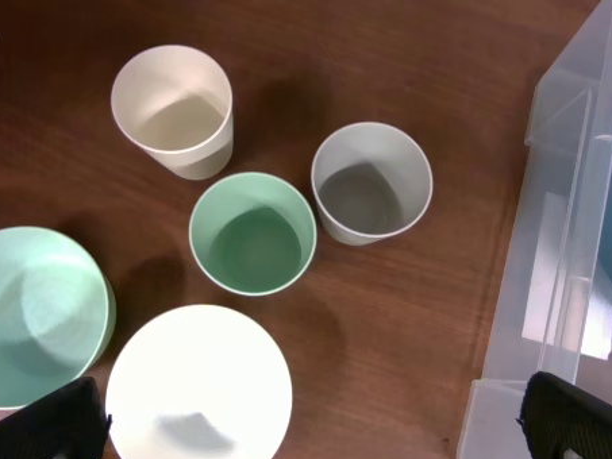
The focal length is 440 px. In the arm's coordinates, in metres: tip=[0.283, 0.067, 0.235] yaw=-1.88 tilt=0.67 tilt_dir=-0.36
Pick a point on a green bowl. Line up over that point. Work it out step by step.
Green bowl: pixel (18, 312)
Spot straight below the gripper: (302, 357)
Error right in the picture ≈ -0.218 m
Error up in the picture ≈ 0.030 m
Picture right, in the arm's axes = (cos(yaw), sin(yaw)) = (cos(-1.88), sin(-1.88)) = (-0.304, -0.953)
Picture up, in the arm's axes = (-sin(yaw), cos(yaw)) = (0.953, -0.304)
Move = error right × picture right + error up × picture up = -0.218 × (-0.304, -0.953) + 0.030 × (0.953, -0.304) = (0.095, 0.199) m
New position = tip + move = (0.283, 0.067) + (0.095, 0.199) = (0.378, 0.266) m
Length of the move = √(0.095² + 0.199²) = 0.221 m
Lined up before moving (within 0.02 m)? 0.221 ≥ 0.02, so no
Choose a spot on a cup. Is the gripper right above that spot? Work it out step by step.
Cup: pixel (172, 96)
Spot straight below the gripper: (302, 357)
Error right in the picture ≈ -0.102 m
Error up in the picture ≈ 0.191 m
Picture right, in the arm's axes = (cos(yaw), sin(yaw)) = (cos(-1.88), sin(-1.88)) = (-0.304, -0.953)
Picture up, in the arm's axes = (-sin(yaw), cos(yaw)) = (0.953, -0.304)
Move = error right × picture right + error up × picture up = -0.102 × (-0.304, -0.953) + 0.191 × (0.953, -0.304) = (0.213, 0.039) m
New position = tip + move = (0.283, 0.067) + (0.213, 0.039) = (0.496, 0.106) m
Length of the move = √(0.213² + 0.039²) = 0.217 m
Lined up (within 0.02 m)? 0.217 ≥ 0.02, so no
